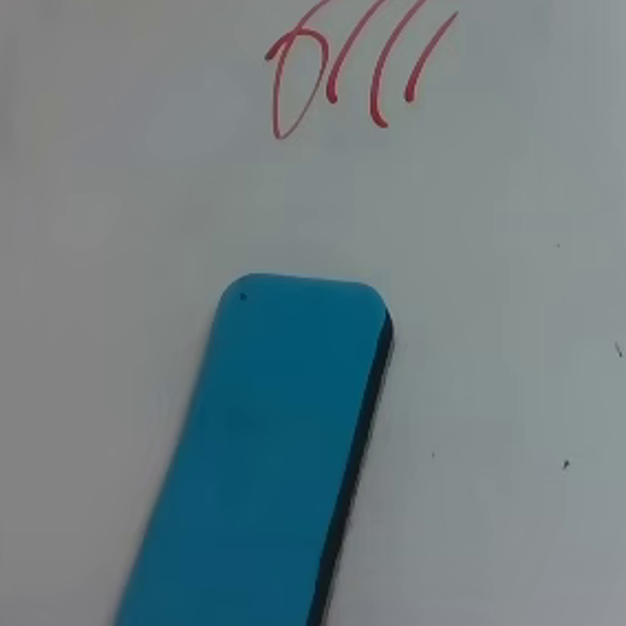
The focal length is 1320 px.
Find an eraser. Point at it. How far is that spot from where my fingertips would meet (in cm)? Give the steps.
Where the fingertips would meet: pixel (542, 547), depth: about 12.0 cm
Eraser: pixel (258, 475), depth: about 37.5 cm
Forward = object depth - fingertip depth = 37.5 - 12.0 = 25.5 cm
Right of the fingertips: about -7.0 cm
Down from the fingertips: about 4.5 cm
Total distance = sqrt(forward^2 + right^2 + down^2) = sqrt(25.5^2 + (-7.0)^2 + 4.5^2) = 26.8 cm
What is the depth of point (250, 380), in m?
0.39
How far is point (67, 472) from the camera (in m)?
0.39
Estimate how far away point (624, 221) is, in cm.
42.0
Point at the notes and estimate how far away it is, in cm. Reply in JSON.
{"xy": [367, 56], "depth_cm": 48.0}
